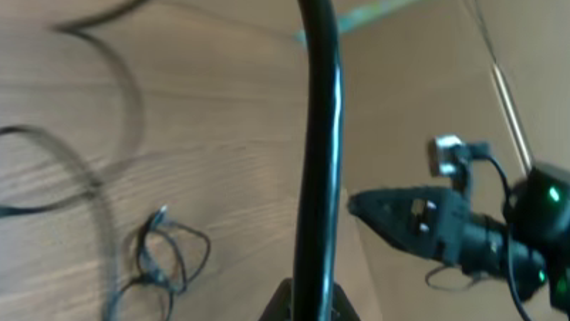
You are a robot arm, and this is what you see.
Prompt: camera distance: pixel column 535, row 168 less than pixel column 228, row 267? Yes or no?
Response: Yes.

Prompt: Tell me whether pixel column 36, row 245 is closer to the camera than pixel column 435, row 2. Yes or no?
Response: Yes.

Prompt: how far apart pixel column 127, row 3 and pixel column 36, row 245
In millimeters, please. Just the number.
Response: 381

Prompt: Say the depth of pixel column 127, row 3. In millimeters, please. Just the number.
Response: 699

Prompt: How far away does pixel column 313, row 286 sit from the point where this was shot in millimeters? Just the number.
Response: 76

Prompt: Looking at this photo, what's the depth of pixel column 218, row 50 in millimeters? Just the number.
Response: 863

